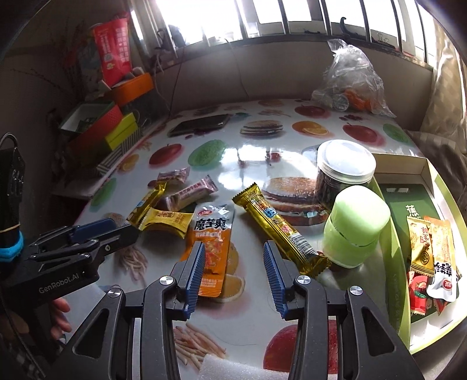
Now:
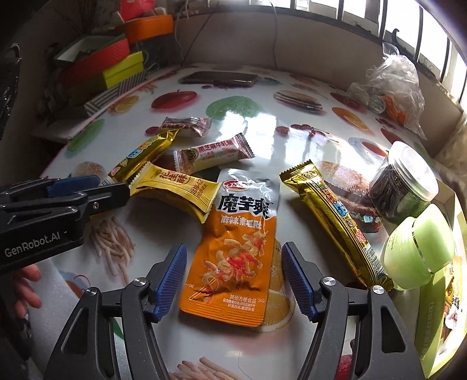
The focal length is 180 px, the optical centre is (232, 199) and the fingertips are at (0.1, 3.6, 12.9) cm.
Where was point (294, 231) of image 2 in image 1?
[243, 234]
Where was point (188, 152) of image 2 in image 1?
[174, 196]
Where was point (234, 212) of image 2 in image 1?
[202, 229]
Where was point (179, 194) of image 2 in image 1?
[168, 224]
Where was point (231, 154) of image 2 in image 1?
[201, 192]
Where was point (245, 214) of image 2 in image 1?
[209, 229]
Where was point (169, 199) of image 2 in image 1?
[163, 228]
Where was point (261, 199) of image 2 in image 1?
[219, 218]
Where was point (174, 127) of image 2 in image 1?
[164, 180]
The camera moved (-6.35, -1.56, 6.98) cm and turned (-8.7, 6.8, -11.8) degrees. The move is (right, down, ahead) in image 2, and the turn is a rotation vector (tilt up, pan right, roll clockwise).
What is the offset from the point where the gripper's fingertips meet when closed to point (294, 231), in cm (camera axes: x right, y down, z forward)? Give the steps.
Same point in image 1: (243, 234)
Lens distortion: small
With the camera's turn undone = (243, 234) rotated by (8.7, -6.8, 11.8) degrees = (217, 206)
Shift in x = 217 − 294 = -77 px
Pixels from centre = 217 − 232 = -15 px
Depth = (focal length × move right − pixels from centre × move ahead) / shift = (180 × (-6.35) − (-15) × 6.98) / (-77) = (-1143 − (-104.7)) / (-77) = -1038.3 / (-77) = 13.5 cm
Right of the camera ≈ 4.9 cm
Down from the camera ≈ 2.6 cm
From the fingertips = (right, down, depth) − fingertips = (4.9, 2.6, 13.5) − (0.1, 3.6, 12.9) = (4.8, -1.0, 0.6) cm
Is that point where the fingertips would close? maybe
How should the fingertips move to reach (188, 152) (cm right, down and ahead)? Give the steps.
Same point in image 1: (174, 196)
Lens distortion: small
With the camera's turn undone = (174, 196) rotated by (8.7, -6.8, 11.8) degrees = (153, 153)
Shift in x = 153 − 188 = -35 px
Pixels from centre = 153 − 232 = -79 px
Depth = (focal length × move right − pixels from centre × move ahead) / shift = (180 × (-6.35) − (-79) × 6.98) / (-35) = (-1143 − (-551.42)) / (-35) = -591.58 / (-35) = 16.9 cm
Right of the camera ≈ -4.3 cm
Down from the camera ≈ -4.5 cm
From the fingertips = (right, down, depth) − fingertips = (-4.3, -4.5, 16.9) − (0.1, 3.6, 12.9) = (-4.4, -8.1, 4.0) cm
Is that point where the fingertips would close? no
